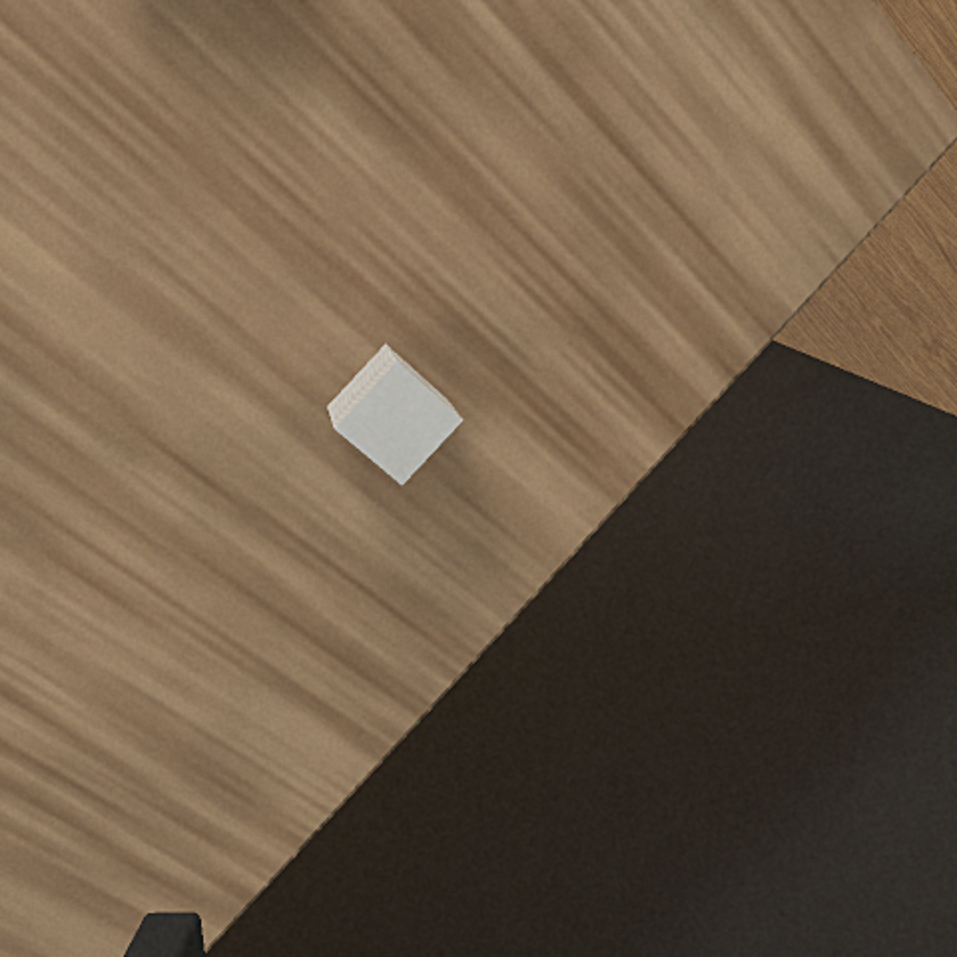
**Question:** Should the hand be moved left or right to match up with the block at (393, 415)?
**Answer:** left

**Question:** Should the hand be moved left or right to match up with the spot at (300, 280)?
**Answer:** left

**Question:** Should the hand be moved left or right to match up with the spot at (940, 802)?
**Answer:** right

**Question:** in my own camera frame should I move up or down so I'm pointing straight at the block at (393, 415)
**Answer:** up

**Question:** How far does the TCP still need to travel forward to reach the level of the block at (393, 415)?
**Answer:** approx. 13.5 cm

